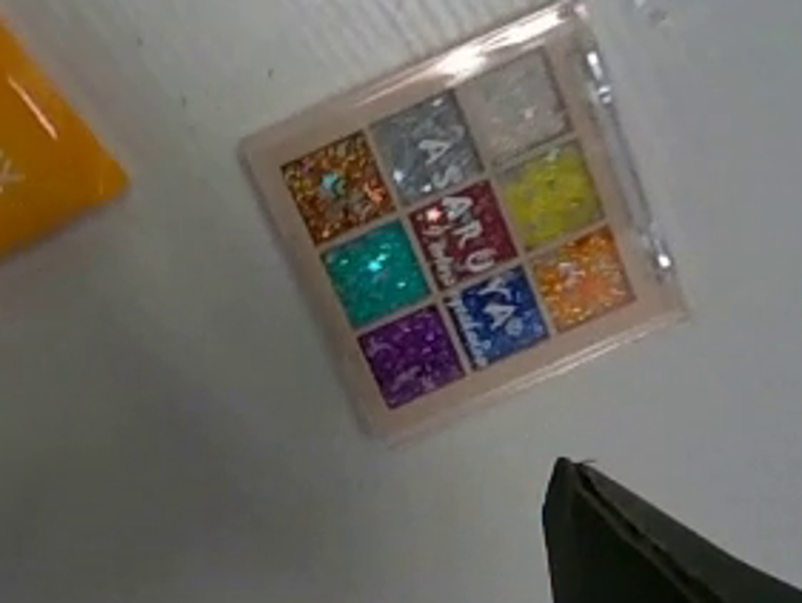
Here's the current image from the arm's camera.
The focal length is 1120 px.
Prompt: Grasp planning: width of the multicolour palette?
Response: About 6.9 centimeters

